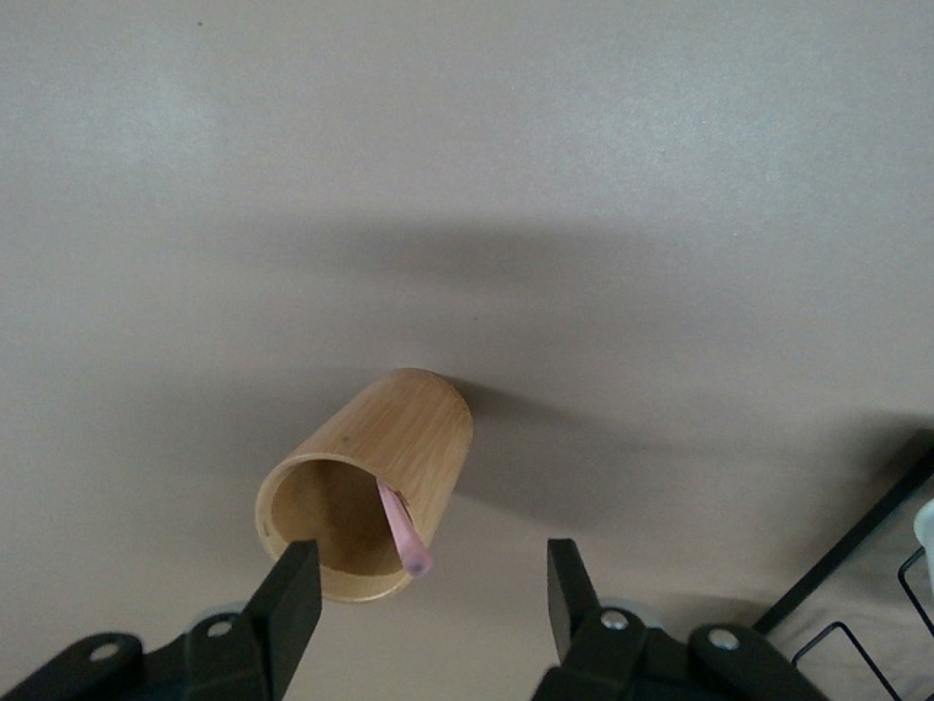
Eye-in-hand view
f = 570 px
How far must I push the gripper forward so the fingertips line up with the tan cup? 12.5 centimeters.
Where is the tan cup left-right relative to the gripper fingers, and how far? From here, 2.2 centimeters to the left.
